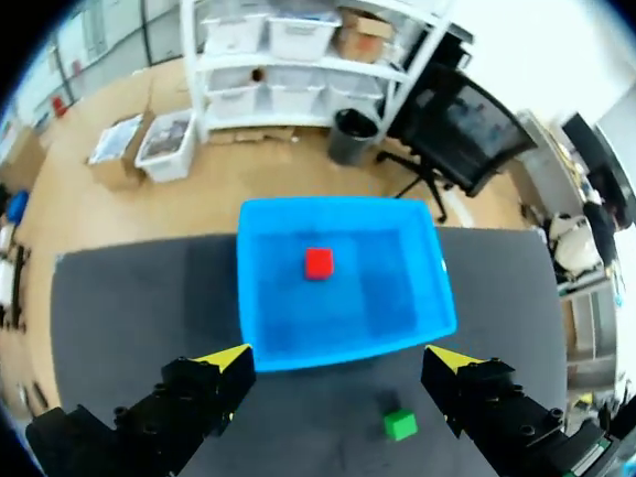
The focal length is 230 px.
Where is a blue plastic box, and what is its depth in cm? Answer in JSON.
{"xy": [386, 301], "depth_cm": 30.4}
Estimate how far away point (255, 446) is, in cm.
20.3
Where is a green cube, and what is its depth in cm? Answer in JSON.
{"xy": [400, 423], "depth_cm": 22.9}
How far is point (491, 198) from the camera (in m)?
1.618
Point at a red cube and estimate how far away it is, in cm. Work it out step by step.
Position in the image: (320, 258)
Edge pixels: (319, 248), (319, 279)
Apparent span = 279 − 248 = 31 px
Physical span ≈ 3.5 cm
Distance = focal length × physical span / apparent span = 230 × 3.5 / 31 = 26.0 cm
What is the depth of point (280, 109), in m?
1.057
